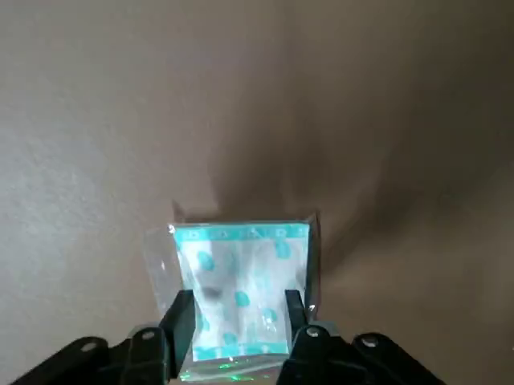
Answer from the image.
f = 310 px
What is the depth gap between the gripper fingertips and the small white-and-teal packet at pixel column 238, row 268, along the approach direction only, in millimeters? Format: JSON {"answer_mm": 6}
